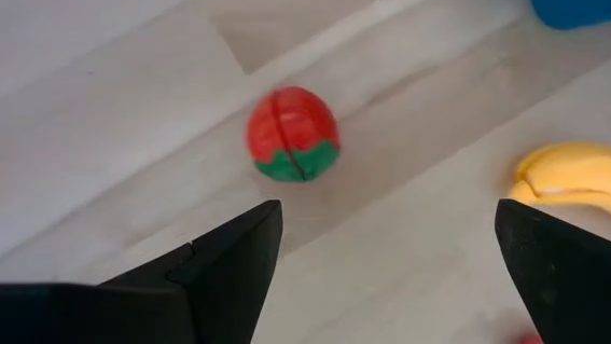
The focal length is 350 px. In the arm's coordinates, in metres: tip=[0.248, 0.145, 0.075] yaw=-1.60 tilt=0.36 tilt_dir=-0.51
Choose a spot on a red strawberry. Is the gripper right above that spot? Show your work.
Red strawberry: pixel (293, 135)
Going straight down, the gripper lands at: (345, 186)
Error right in the image ~ -0.026 m
Error up in the image ~ 0.025 m
Image right, in the arm's axes = (cos(yaw), sin(yaw)) = (cos(-1.60), sin(-1.60)) = (-0.029, -1.000)
Image up, in the arm's axes = (-sin(yaw), cos(yaw)) = (1.000, -0.029)
Move = error right * image right + error up * image up = -0.026 * (-0.029, -1.000) + 0.025 * (1.000, -0.029) = (0.026, 0.025) m
New position = tip + move = (0.248, 0.145) + (0.026, 0.025) = (0.274, 0.170) m
Distance to move = sqrt(0.026**2 + 0.025**2) = 0.036 m
Lined up (within 0.02 m)? 0.036 >= 0.02, so no
